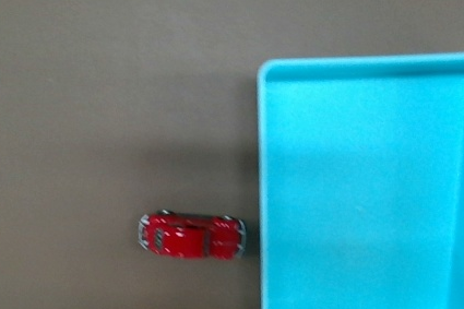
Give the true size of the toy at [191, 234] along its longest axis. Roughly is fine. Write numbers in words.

five inches

